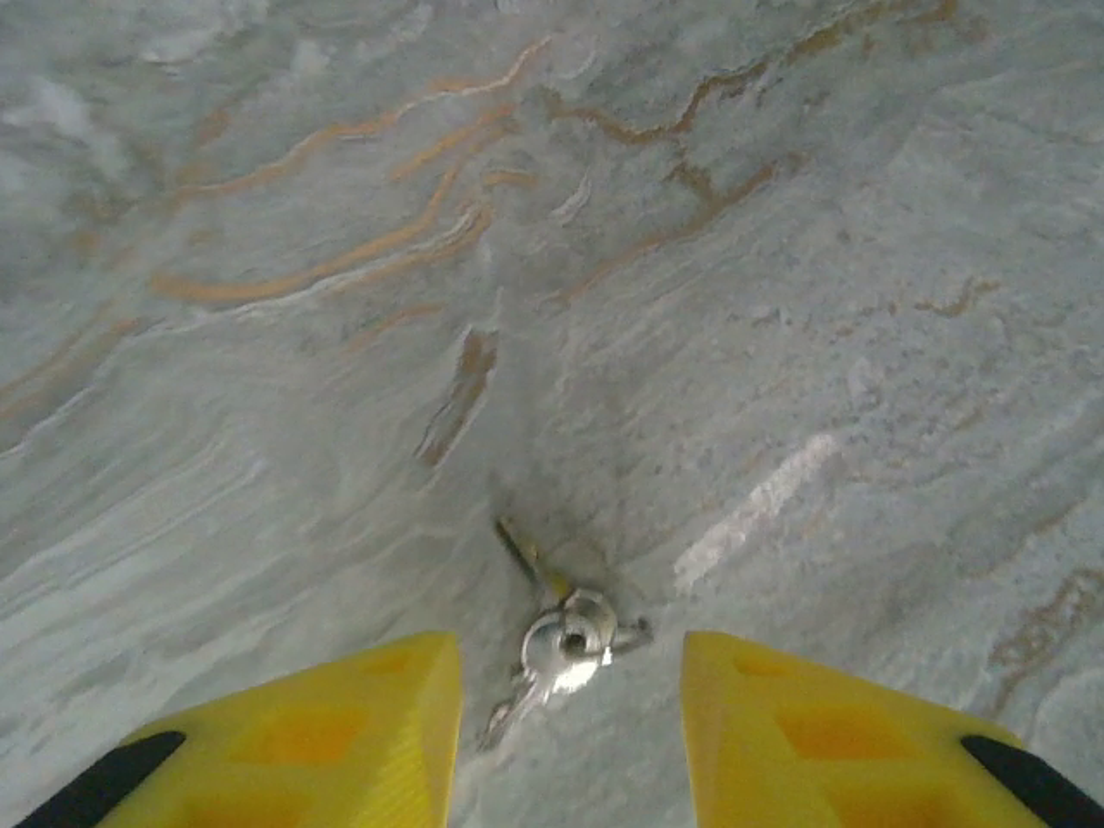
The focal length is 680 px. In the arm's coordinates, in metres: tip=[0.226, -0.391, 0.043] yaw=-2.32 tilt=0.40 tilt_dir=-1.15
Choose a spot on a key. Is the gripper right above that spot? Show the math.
Key: pixel (568, 637)
Where the gripper would land: (538, 600)
Gap right in the image ≈ 0.005 m
Gap up in the image ≈ -0.007 m
Image right, in the arm's axes = (cos(yaw), sin(yaw)) = (cos(-2.32), sin(-2.32)) = (-0.681, -0.732)
Image up, in the arm's axes = (-sin(yaw), cos(yaw)) = (0.732, -0.681)
Move = gap right * image right + gap up * image up = 0.005 * (-0.681, -0.732) + (-0.007) * (0.732, -0.681) = (-0.009, 0.001) m
New position = tip + move = (0.226, -0.391) + (-0.009, 0.001) = (0.217, -0.390) m
Distance to move = sqrt((-0.009)^2 + 0.001^2) = 0.009 m
Lined up (within 0.02 m)? 0.009 < 0.02, so yes
